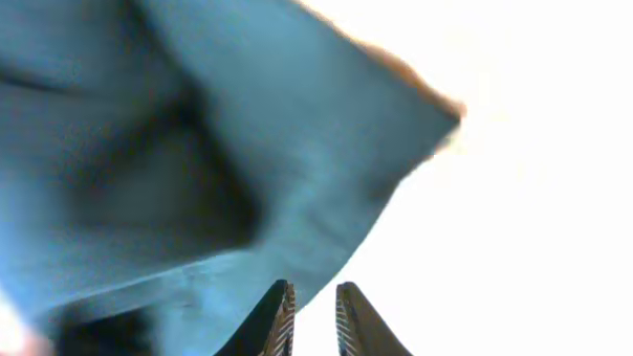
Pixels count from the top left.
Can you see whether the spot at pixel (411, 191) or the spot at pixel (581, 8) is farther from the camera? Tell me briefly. The spot at pixel (411, 191) is the more distant one.
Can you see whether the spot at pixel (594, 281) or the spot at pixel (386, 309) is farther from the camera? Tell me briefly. The spot at pixel (386, 309) is the more distant one.
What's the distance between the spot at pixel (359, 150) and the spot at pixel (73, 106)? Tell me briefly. Estimated: 12.4 cm.
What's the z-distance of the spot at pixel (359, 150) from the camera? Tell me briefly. Somewhere near 13.1 cm.
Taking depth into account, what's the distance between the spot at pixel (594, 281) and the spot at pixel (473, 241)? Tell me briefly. Somewhere around 4.0 cm.
